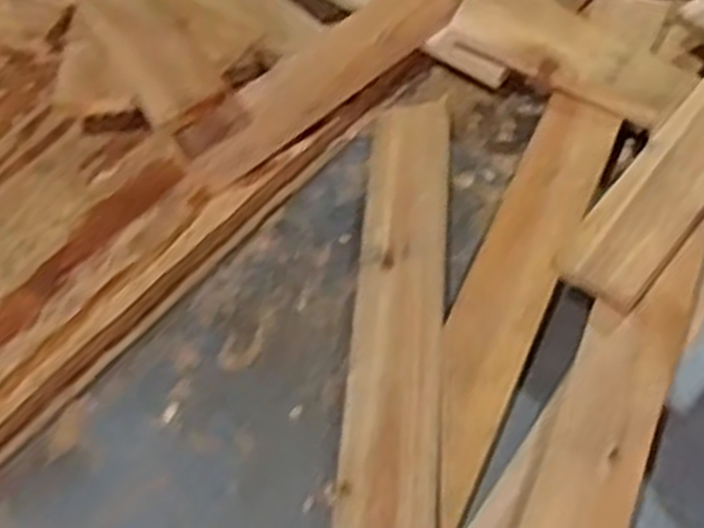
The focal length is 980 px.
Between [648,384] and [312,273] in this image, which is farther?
[312,273]

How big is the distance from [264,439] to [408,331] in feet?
0.38

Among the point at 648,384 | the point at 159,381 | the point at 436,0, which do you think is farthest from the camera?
the point at 436,0

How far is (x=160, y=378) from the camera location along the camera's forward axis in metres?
0.69

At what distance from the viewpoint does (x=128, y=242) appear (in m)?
0.73

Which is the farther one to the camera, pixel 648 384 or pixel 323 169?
pixel 323 169

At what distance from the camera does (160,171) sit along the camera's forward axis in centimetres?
76.2

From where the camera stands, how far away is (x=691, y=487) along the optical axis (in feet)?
1.95

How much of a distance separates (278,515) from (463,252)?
0.22 meters

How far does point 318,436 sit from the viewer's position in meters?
0.65

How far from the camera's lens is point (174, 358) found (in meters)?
0.69

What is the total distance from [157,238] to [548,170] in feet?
0.96

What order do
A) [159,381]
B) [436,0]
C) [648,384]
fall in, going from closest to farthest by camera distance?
[648,384], [159,381], [436,0]

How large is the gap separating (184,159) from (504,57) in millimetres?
258

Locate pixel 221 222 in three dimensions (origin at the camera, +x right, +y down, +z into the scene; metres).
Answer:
(-0.096, -0.031, 0.742)

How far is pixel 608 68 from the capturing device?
0.72 meters

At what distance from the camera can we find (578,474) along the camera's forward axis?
57.1cm

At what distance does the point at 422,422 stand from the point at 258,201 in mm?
233

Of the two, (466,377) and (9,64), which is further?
(9,64)

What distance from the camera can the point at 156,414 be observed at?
67.0cm

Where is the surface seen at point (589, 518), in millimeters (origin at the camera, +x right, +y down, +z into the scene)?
(137, 147, 562)

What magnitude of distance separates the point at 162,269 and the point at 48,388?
0.359 ft

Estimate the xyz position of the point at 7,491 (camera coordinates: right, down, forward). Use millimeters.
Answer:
(-212, 141, 648)
